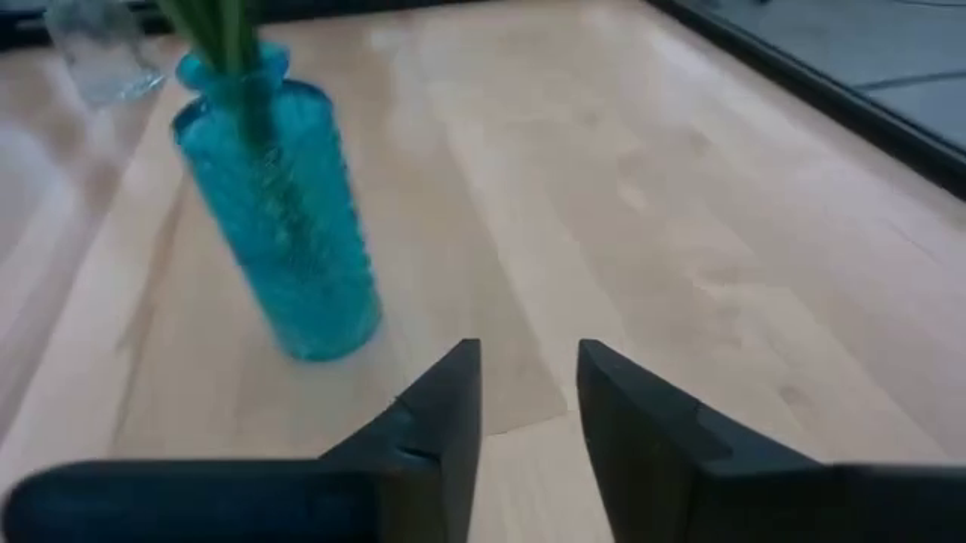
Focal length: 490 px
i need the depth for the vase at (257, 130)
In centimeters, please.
16.2 centimeters or so.
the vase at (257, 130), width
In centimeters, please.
About 4.9 centimeters, judging by the image.
